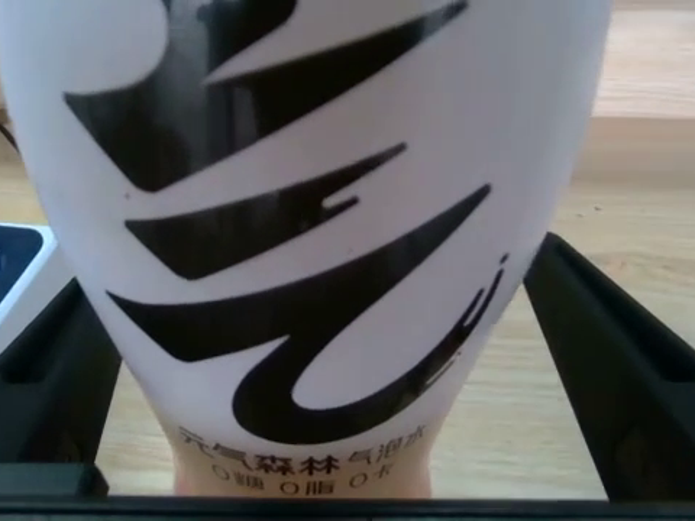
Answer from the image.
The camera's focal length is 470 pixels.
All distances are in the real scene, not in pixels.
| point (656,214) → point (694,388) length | 10.7 inches. |
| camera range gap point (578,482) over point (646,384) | 3.7 inches. |
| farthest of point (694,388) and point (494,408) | Point (494,408). |
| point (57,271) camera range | 6.4 inches. |
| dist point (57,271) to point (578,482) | 7.9 inches. |
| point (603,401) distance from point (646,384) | 0.5 inches. |
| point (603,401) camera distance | 3.6 inches. |
